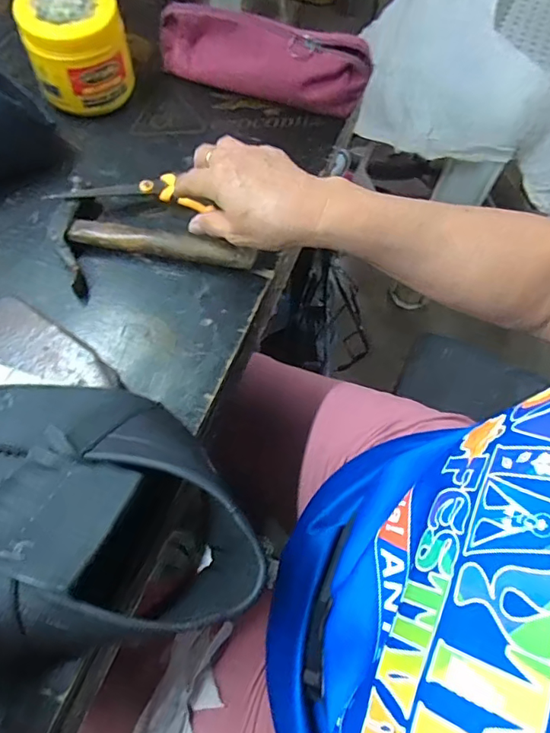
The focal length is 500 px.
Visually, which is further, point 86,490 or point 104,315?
point 104,315

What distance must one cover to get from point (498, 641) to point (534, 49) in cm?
96.4

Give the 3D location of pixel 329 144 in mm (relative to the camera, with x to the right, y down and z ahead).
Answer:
(58, -235, 529)

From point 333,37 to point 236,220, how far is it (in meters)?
0.272

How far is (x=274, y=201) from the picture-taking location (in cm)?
36.1

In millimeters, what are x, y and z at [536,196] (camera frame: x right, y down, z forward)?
(517, -337, 998)

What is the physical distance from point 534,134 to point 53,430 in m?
0.922

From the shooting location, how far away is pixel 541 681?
0.180 meters

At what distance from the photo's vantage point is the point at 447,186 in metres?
1.017

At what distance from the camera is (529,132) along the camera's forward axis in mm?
870

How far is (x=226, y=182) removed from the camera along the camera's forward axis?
37.0cm

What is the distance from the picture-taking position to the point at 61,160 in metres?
0.495

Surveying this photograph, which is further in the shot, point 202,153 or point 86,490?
point 202,153

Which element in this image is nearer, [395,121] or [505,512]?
[505,512]

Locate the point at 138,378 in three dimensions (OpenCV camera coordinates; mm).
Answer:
(-111, 9, 408)

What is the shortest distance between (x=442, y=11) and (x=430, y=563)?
94.9cm

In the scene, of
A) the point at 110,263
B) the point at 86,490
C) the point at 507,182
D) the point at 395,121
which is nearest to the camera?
the point at 86,490

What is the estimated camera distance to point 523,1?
88.8 cm

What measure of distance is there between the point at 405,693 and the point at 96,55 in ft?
1.817

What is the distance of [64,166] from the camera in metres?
0.499

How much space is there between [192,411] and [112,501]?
10.6 cm

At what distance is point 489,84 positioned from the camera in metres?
0.856

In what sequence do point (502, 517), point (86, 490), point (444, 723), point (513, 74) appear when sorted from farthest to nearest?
point (513, 74), point (86, 490), point (502, 517), point (444, 723)
